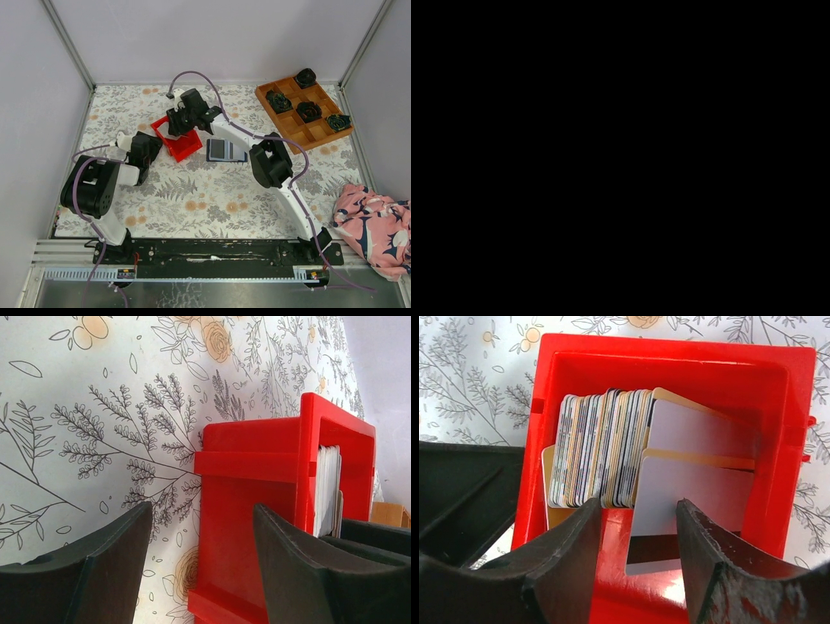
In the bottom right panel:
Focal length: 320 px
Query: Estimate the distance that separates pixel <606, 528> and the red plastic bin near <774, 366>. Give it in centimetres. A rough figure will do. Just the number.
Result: 14
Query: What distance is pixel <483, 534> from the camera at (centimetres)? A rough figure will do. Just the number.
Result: 16
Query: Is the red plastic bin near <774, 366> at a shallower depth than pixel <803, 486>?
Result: yes
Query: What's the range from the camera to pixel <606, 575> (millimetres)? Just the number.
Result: 220
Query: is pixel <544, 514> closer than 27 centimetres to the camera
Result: yes
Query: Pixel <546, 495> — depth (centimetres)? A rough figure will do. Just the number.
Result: 15
